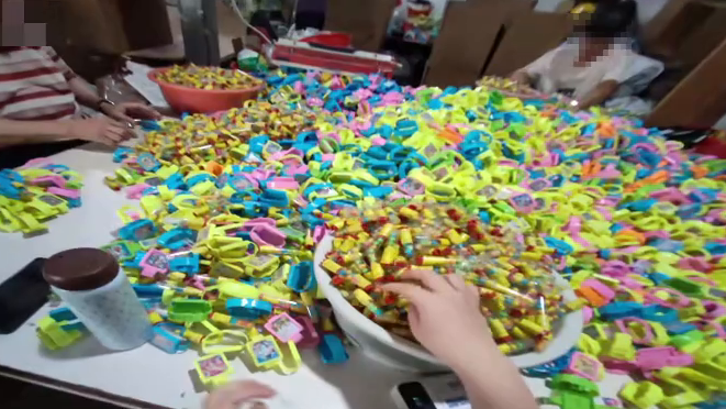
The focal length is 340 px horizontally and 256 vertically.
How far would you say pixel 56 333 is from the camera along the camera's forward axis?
34.2 cm

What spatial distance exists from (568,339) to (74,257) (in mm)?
537

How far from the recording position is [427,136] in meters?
0.786

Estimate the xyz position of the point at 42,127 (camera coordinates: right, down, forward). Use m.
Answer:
(-0.811, -0.255, 0.867)

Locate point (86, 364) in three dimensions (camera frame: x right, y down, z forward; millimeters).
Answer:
(-348, 259, 339)

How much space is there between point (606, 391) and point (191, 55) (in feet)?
5.741

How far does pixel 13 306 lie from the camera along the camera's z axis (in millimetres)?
379

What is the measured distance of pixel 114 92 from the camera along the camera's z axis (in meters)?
1.527

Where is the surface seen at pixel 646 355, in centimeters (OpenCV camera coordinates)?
(43.0, 30.6, 51.3)

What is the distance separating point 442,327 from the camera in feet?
0.968

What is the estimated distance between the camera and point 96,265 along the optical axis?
0.292 m

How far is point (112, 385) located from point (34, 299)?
200mm

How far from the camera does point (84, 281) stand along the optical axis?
0.285m

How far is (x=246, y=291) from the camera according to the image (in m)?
0.420

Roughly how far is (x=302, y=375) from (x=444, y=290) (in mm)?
244

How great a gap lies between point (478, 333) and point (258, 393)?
205 millimetres

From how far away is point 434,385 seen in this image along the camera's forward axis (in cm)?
38.1
